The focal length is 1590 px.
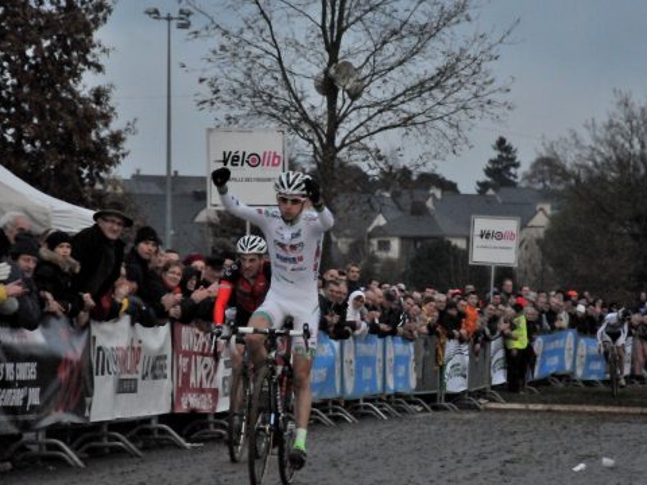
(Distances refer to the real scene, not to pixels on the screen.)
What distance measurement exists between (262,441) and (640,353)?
1098 inches

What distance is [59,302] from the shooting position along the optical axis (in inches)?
508

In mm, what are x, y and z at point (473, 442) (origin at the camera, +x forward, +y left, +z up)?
(16110, -1527, -2034)

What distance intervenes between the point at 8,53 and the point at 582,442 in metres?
20.7

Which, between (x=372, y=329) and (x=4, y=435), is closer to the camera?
(x=4, y=435)

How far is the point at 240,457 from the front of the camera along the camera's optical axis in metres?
13.1

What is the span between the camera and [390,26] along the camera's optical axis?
3577 cm

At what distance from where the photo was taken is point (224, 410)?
16.4 meters

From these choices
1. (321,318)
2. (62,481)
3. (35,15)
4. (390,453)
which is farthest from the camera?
(35,15)

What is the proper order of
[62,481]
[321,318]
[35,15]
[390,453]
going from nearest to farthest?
1. [62,481]
2. [390,453]
3. [321,318]
4. [35,15]

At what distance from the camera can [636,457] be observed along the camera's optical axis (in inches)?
575

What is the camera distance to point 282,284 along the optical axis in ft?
38.7

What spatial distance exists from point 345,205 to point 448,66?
176 inches

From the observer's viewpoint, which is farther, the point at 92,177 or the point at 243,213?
the point at 92,177

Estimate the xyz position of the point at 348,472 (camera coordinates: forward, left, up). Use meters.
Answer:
(12.70, -0.20, -1.84)

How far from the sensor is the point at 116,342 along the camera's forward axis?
46.0 feet

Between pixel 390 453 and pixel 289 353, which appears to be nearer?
pixel 289 353

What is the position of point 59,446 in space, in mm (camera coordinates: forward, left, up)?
(12929, 2143, -1661)

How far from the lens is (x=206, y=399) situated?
16.0m

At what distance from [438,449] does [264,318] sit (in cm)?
414

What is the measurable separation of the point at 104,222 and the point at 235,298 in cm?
132

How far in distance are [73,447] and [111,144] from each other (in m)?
22.9

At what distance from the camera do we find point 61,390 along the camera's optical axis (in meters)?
12.9
